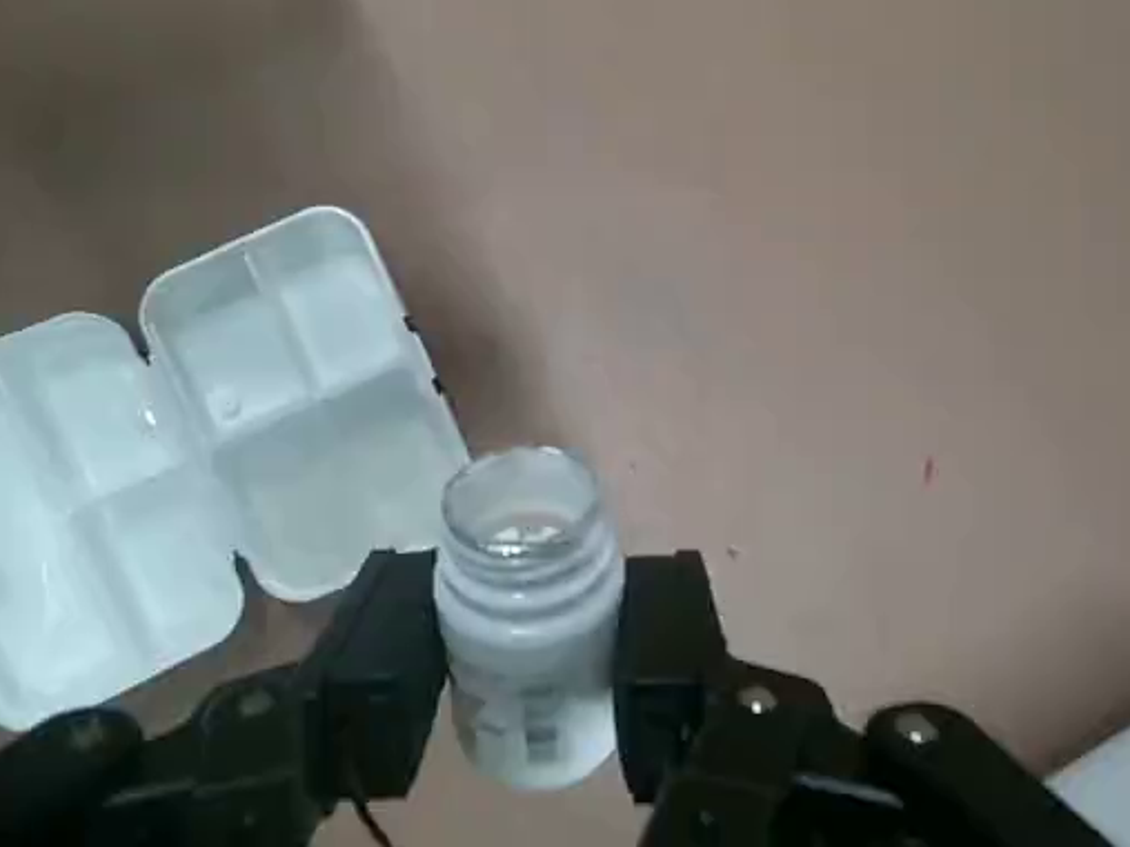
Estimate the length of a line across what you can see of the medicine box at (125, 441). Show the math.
Actual size: about 10.8 cm
Opposite edges: (73, 313), (209, 645)
Size in the image = sqrt((209 - 73)^2 + (645 - 313)^2) = 359 px
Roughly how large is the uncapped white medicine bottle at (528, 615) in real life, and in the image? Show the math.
Actual size: about 5.4 cm
Opposite edges: (528, 447), (528, 790)
Size in the image = 790 - 447 = 343 px
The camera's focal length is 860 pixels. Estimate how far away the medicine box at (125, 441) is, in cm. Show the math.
Distance = focal length * actual size / size in the image = 860 * 10.8 / 359 = 25.9 cm
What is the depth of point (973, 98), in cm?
31.3
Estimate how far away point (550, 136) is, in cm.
29.2
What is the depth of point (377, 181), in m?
0.284
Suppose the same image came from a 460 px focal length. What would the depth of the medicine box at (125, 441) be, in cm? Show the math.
Distance = focal length * actual size / size in the image = 460 * 10.8 / 359 = 13.8 cm
